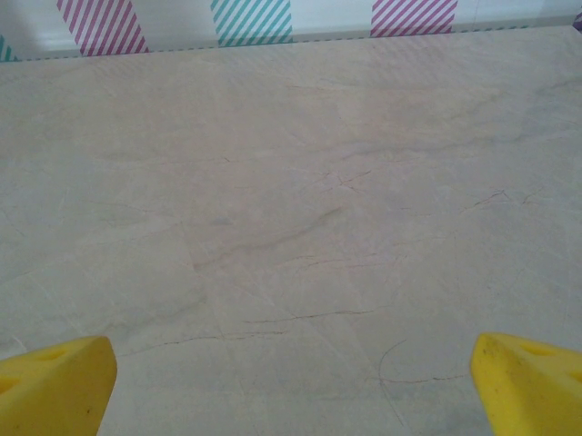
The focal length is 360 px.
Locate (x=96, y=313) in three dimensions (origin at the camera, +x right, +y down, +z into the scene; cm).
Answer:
(-10.1, 5.0, 18.9)

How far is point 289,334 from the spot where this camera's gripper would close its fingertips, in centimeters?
8.2

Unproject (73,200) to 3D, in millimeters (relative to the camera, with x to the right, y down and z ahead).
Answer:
(-151, -13, 250)

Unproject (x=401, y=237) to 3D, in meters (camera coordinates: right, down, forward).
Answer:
(0.066, 0.010, 0.204)

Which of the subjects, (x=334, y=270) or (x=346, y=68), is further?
(x=346, y=68)

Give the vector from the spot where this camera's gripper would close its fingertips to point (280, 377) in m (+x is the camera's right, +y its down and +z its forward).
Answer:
(-0.004, 0.036, 0.067)

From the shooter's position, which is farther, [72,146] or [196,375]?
[72,146]

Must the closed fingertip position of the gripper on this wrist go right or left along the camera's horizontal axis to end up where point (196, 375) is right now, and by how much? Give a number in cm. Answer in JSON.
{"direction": "left", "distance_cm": 4.3}

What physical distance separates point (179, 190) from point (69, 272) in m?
0.084

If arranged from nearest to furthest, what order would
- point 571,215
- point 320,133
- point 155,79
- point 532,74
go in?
1. point 571,215
2. point 320,133
3. point 532,74
4. point 155,79

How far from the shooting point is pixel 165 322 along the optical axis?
18.2 cm

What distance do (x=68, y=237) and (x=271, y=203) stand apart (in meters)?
0.132

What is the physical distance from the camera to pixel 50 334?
0.602ft

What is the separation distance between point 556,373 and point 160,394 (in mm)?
150

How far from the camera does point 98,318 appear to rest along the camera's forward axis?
0.614 ft

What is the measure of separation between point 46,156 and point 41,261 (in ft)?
0.375

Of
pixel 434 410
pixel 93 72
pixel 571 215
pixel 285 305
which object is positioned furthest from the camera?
pixel 93 72

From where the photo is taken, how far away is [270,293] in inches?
7.40

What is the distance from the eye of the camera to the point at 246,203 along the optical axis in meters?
0.233

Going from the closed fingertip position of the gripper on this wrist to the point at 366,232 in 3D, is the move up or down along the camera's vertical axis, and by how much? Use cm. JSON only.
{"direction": "up", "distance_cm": 2.7}

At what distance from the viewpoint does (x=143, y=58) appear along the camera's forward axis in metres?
0.397

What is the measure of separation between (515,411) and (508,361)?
1.1cm

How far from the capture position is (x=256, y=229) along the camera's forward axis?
0.714 feet

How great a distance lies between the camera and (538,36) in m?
0.347

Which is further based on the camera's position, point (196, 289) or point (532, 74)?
point (532, 74)

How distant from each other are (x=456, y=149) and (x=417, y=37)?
0.608ft

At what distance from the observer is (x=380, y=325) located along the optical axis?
0.171 m
